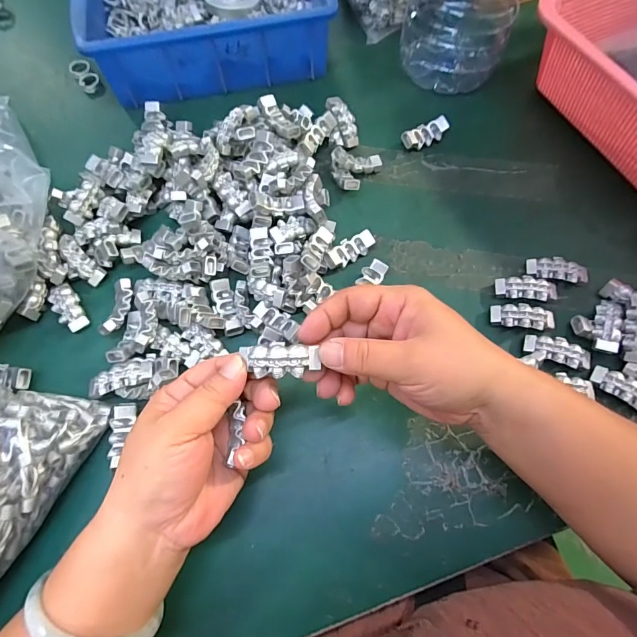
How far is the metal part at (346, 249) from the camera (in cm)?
34.5
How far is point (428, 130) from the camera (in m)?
0.38
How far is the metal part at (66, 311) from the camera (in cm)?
32.8
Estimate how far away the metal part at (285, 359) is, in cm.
23.4
